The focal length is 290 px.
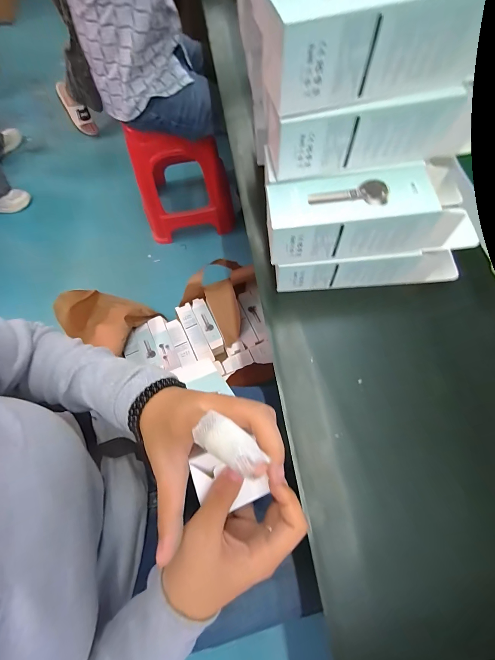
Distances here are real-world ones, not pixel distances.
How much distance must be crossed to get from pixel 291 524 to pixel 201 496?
0.230ft

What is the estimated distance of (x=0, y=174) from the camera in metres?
1.365

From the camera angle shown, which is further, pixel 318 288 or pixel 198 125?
pixel 198 125

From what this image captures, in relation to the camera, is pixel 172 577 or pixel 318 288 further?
pixel 318 288

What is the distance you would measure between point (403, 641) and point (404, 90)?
0.485 meters

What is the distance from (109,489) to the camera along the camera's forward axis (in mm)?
345

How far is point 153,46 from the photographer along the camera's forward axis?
2.525ft

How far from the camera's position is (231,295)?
111.1cm

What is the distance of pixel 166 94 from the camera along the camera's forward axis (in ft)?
2.692

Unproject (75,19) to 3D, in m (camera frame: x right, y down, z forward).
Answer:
(-0.436, -0.790, 0.731)

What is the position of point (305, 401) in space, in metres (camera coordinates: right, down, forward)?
(0.067, 0.082, 0.329)

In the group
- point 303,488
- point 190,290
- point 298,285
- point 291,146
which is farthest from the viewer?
point 190,290

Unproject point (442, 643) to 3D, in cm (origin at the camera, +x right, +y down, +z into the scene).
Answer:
(17.3, 27.7, 25.5)

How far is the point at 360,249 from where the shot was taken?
0.315 metres

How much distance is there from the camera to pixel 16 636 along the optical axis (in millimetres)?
164

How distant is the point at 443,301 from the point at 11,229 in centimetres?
221.5

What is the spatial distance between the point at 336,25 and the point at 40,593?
418 millimetres

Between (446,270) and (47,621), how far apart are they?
49.2cm

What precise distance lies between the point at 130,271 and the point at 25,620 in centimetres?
206.2

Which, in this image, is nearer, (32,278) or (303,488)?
(303,488)

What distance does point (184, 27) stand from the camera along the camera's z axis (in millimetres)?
902

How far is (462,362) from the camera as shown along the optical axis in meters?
0.363

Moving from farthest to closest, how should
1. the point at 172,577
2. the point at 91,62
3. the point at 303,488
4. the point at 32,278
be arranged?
the point at 32,278 > the point at 91,62 > the point at 303,488 > the point at 172,577
